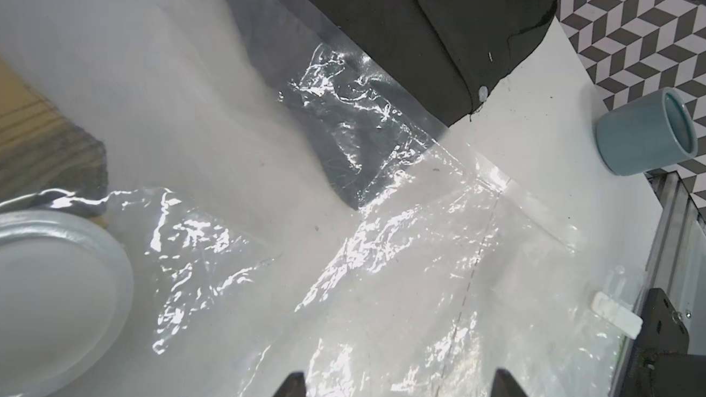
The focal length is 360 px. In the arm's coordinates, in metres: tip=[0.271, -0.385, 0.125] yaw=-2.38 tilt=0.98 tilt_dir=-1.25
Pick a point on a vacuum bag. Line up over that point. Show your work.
Vacuum bag: pixel (421, 263)
Going straight down, the gripper lands at: (253, 343)
Offset right in the picture ≈ 0.109 m
Offset up in the picture ≈ 0.043 m
Picture right, in the arm's axes = (cos(yaw), sin(yaw)) = (cos(-2.38), sin(-2.38)) = (-0.724, -0.690)
Picture up, in the arm's axes = (-sin(yaw), cos(yaw)) = (0.690, -0.724)
Move = offset right * picture right + offset up * picture up = 0.109 * (-0.724, -0.690) + 0.043 * (0.690, -0.724) = (-0.049, -0.106) m
Target = tip + move = (0.271, -0.385) + (-0.049, -0.106) = (0.222, -0.491) m
Distance to move = sqrt((-0.049)^2 + (-0.106)^2) = 0.117 m
Already lined up (within 0.02 m)? 0.117 >= 0.02, so no
